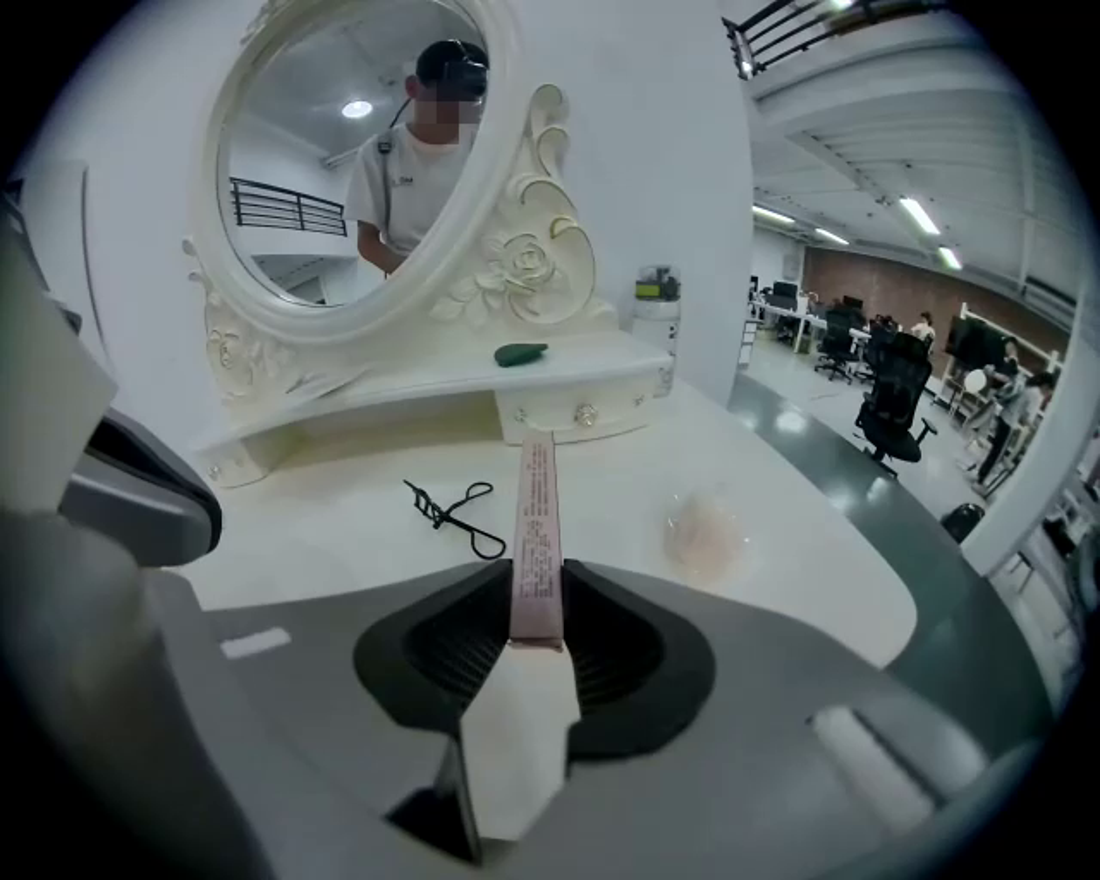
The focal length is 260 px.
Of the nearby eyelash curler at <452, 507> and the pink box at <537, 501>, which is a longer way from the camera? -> the nearby eyelash curler
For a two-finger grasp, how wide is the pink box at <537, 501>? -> 0.021m
